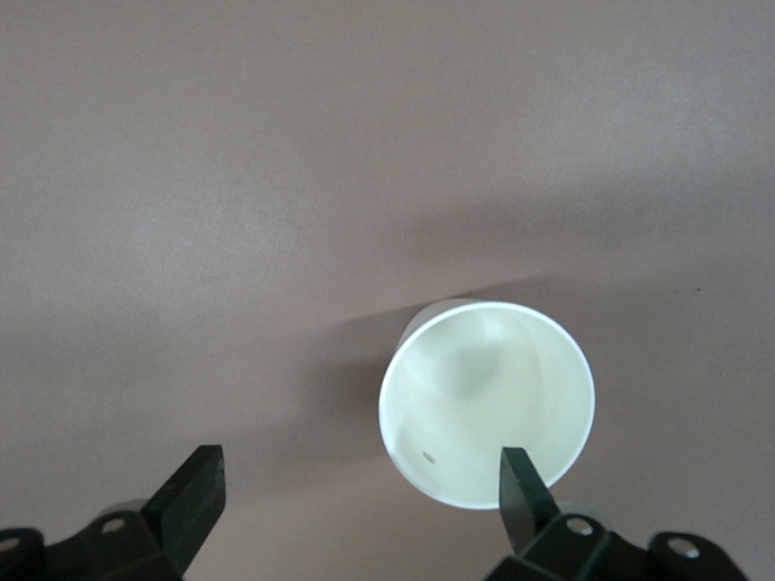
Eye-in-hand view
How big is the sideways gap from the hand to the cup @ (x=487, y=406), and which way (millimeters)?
Around 59mm right.
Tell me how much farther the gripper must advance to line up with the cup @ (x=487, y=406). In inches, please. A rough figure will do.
About 3in, forward only.
